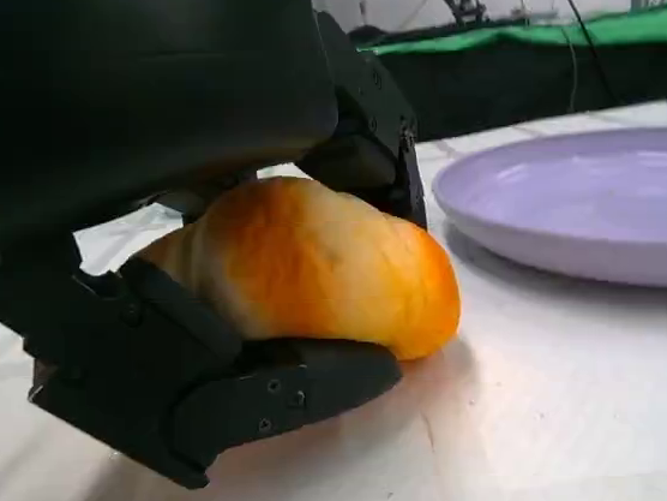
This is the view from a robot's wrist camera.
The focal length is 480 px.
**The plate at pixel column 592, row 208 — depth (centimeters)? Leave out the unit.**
24.7

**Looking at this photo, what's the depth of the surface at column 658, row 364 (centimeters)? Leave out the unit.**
13.9

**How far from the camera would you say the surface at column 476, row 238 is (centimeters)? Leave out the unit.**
21.4

